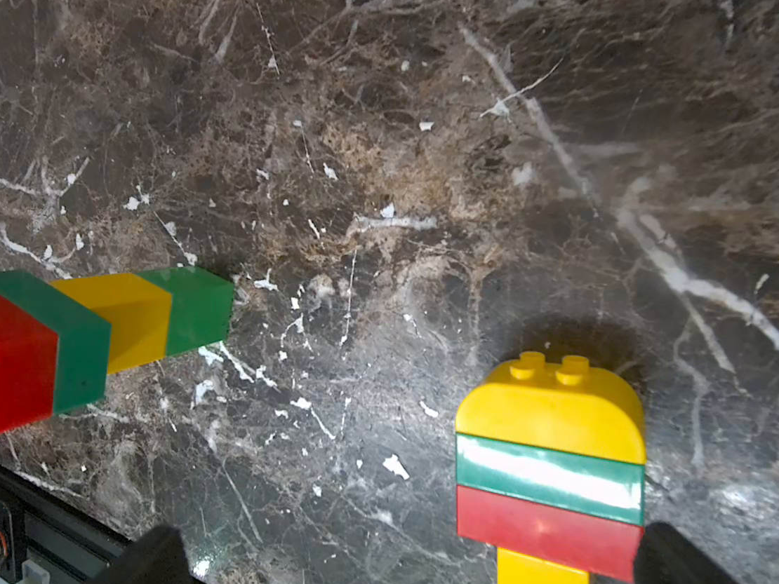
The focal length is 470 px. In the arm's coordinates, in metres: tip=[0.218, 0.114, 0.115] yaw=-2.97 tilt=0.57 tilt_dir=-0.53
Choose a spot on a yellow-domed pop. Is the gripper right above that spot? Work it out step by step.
Yellow-domed pop: at (549, 491)
Where the gripper would land: (511, 415)
Error right in the picture ~ 0.013 m
Error up in the picture ~ -0.023 m
Picture right, in the arm's axes = (cos(yaw), sin(yaw)) = (cos(-2.97), sin(-2.97)) = (-0.985, -0.171)
Picture up, in the arm's axes = (-sin(yaw), cos(yaw)) = (0.171, -0.985)
Move = error right * picture right + error up * picture up = 0.013 * (-0.985, -0.171) + (-0.023) * (0.171, -0.985) = (-0.017, 0.020) m
Goal = tip + move = (0.218, 0.114) + (-0.017, 0.020) = (0.201, 0.134) m
Distance to move = sqrt((-0.017)**2 + 0.020**2) = 0.026 m
Lined up (within 0.02 m)? 0.026 >= 0.02, so no
